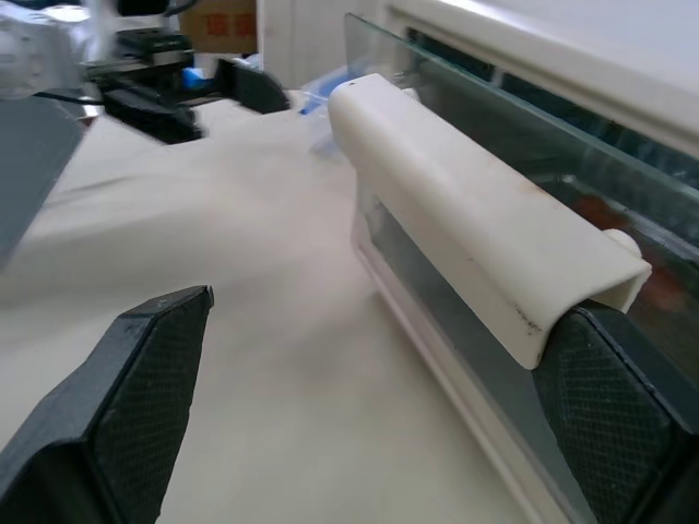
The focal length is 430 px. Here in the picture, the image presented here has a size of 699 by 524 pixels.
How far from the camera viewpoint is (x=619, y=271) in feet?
0.271

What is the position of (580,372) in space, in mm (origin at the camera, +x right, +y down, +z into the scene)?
(41, 19, 74)

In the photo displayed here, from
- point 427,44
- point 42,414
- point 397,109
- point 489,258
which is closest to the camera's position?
point 42,414

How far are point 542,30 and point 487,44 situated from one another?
0.073ft

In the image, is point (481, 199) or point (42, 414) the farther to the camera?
point (481, 199)

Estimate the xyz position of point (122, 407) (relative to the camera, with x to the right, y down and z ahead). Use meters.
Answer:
(-0.032, 0.021, 0.061)

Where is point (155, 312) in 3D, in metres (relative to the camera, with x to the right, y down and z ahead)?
(-0.033, 0.009, 0.076)

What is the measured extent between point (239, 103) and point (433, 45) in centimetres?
14.8

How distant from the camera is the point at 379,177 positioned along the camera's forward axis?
137 mm

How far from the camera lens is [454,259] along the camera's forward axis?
0.348ft

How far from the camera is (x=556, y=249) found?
0.088 metres

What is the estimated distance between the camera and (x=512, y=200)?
3.96 inches

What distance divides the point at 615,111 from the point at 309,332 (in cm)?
20.4

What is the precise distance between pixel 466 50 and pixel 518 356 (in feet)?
0.429

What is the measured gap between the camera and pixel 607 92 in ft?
0.381

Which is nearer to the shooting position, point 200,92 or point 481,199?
point 481,199

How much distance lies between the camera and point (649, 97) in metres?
0.107

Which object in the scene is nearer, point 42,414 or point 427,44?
point 42,414

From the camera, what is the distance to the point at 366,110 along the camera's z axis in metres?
0.142

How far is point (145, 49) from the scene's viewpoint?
26.2 cm

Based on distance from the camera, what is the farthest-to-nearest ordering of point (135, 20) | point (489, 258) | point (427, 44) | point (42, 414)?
point (135, 20)
point (427, 44)
point (489, 258)
point (42, 414)

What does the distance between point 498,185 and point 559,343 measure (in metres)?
0.043
